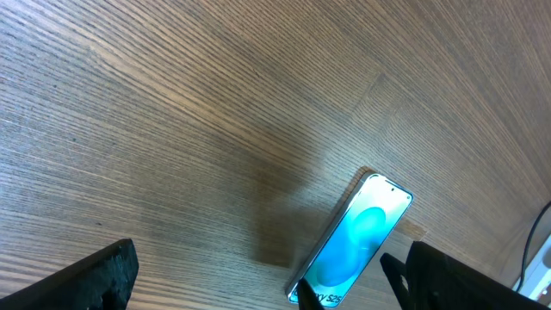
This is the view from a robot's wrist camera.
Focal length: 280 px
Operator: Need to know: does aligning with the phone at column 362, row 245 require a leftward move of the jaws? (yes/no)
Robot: no
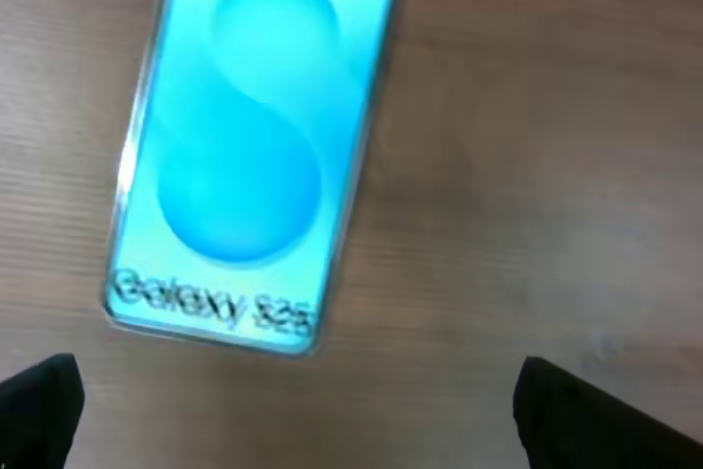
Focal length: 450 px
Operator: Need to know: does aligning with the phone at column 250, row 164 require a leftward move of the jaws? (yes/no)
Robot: yes
